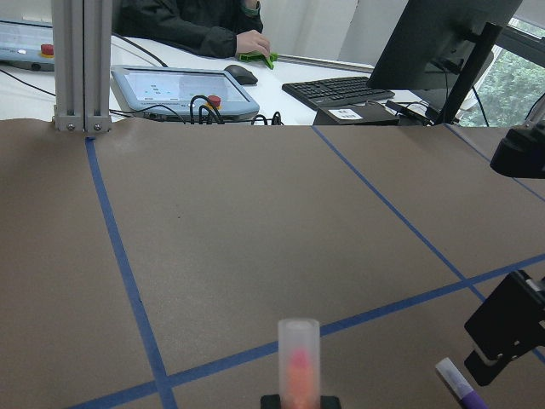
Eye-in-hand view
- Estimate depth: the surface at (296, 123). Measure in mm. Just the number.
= 1006
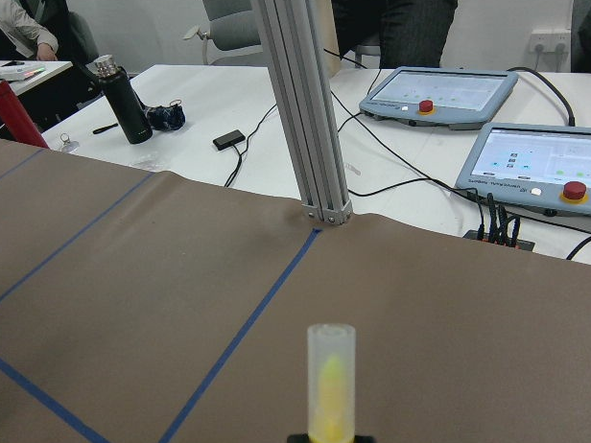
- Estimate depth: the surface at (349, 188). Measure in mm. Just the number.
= 862
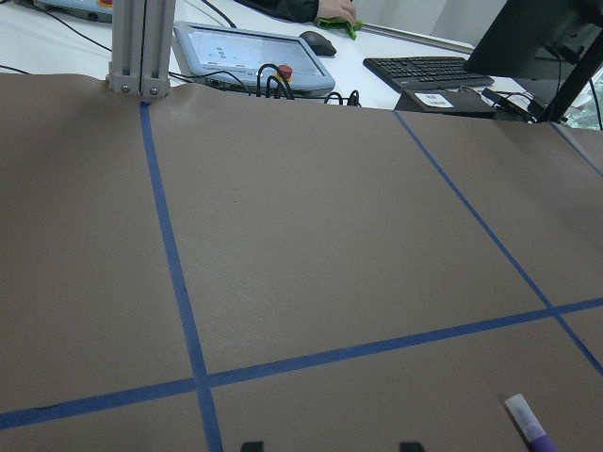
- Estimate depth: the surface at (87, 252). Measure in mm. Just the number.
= 360
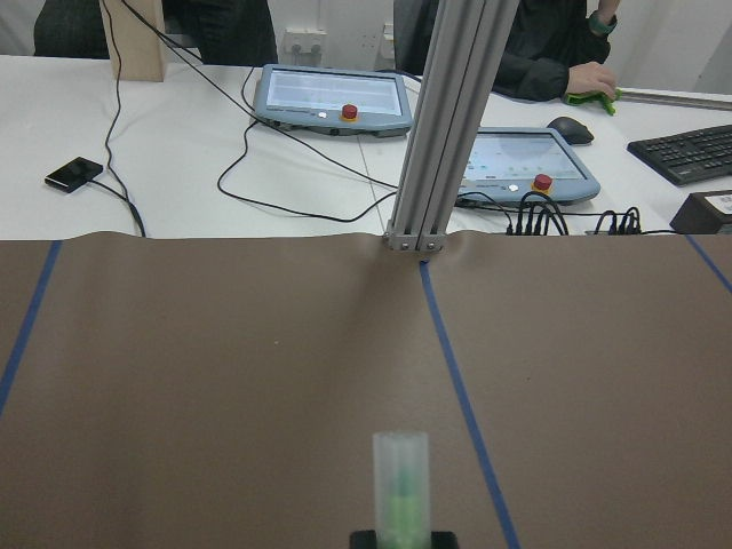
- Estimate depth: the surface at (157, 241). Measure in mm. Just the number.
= 593
